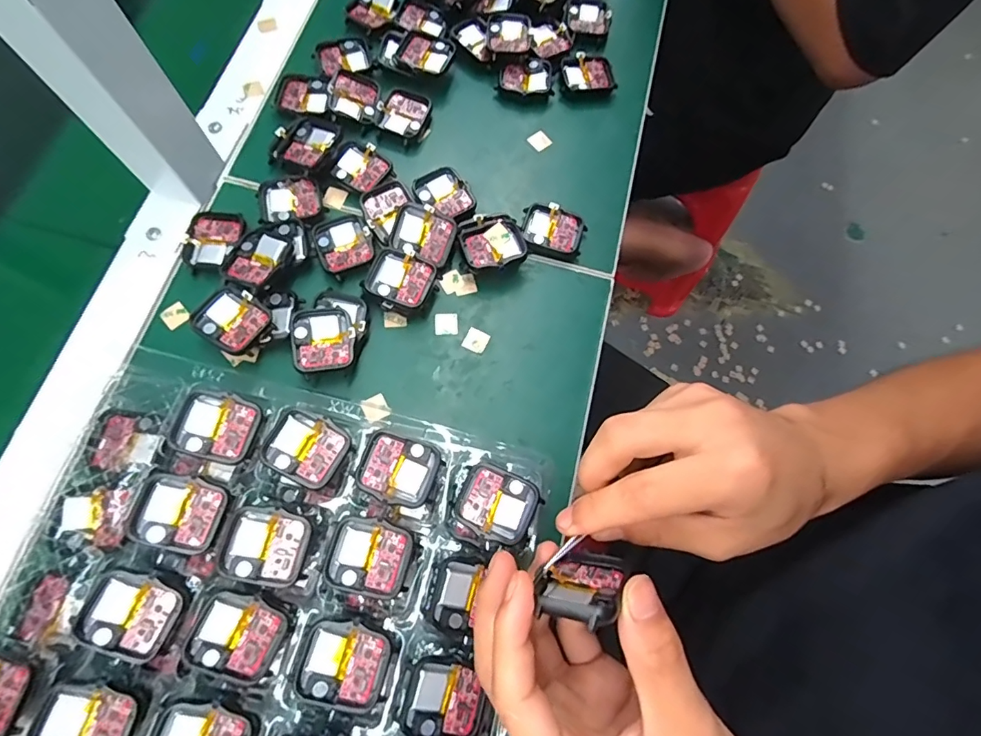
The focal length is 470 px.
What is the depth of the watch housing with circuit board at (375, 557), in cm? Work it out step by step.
Edges: (332, 548), (407, 568)
Real span ≈ 4.2 cm
Span in the image = √((407 - 332)² + (568 - 548)²) = 78 px
Distance from the camera = focal length × real span / span in the image = 470 × 4.2 / 78 = 25.3 cm
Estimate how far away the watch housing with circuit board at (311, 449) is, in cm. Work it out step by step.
Edges: (274, 428), (338, 467)
Real span ≈ 4.3 cm
Span in the image = √((338 - 274)² + (467 - 428)²) = 75 px
Distance from the camera = focal length × real span / span in the image = 470 × 4.3 / 75 = 26.9 cm
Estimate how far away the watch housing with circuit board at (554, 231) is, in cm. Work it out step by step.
Edges: (521, 229), (586, 229)
Real span ≈ 4.8 cm
Span in the image = 586 - 521 = 65 px
Distance from the camera = focal length × real span / span in the image = 470 × 4.8 / 65 = 34.7 cm
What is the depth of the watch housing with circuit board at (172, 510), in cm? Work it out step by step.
Edges: (140, 500), (217, 527)
Real span ≈ 4.5 cm
Span in the image = √((217 - 140)² + (527 - 500)²) = 82 px
Distance from the camera = focal length × real span / span in the image = 470 × 4.5 / 82 = 25.8 cm
